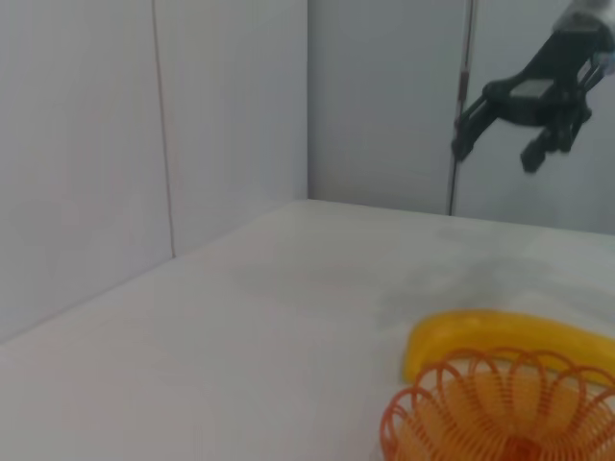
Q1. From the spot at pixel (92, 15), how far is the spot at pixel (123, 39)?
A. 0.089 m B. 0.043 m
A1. B. 0.043 m

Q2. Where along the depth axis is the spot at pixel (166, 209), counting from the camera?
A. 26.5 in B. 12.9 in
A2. A. 26.5 in

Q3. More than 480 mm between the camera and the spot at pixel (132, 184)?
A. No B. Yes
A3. B. Yes

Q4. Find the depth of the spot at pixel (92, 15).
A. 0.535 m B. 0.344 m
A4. A. 0.535 m

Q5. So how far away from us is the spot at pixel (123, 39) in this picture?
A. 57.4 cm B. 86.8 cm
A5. A. 57.4 cm

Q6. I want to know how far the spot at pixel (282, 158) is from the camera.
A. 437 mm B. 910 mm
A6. B. 910 mm

